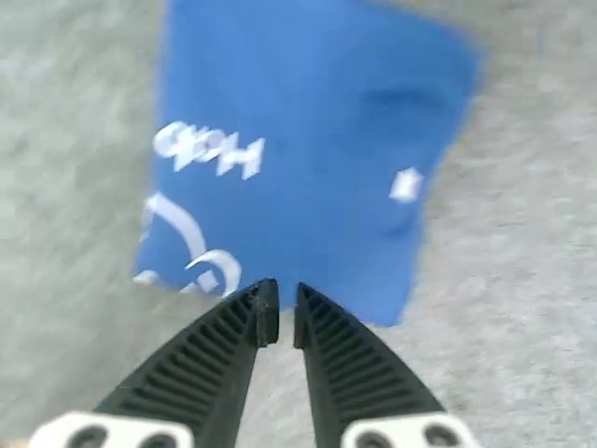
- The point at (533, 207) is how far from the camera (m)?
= 0.258
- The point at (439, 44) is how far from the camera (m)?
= 0.208
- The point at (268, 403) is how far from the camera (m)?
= 0.272
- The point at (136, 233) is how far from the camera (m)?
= 0.231
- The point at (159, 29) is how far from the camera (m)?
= 0.206
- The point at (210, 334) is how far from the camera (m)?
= 0.105
